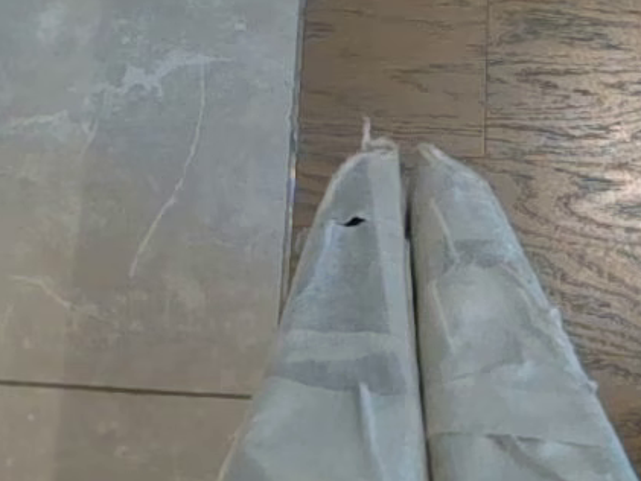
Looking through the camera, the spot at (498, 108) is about 68.3 cm away.
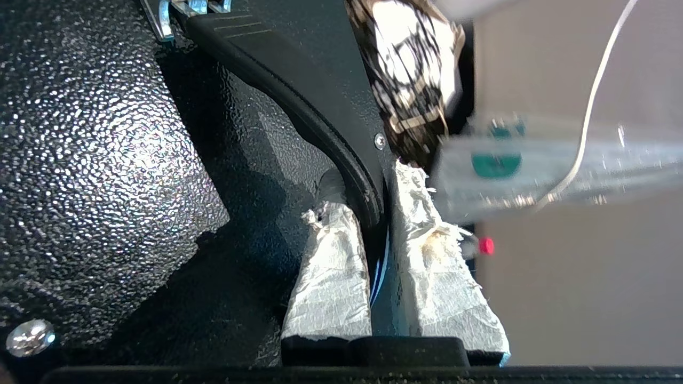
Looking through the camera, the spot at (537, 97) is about 78.7 cm away.
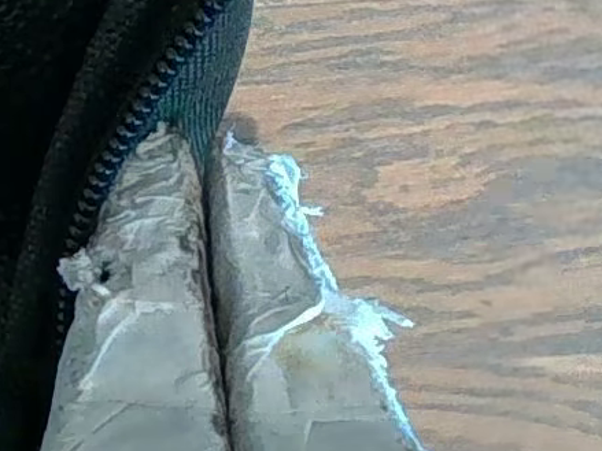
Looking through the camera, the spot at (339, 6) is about 26.2 cm away.
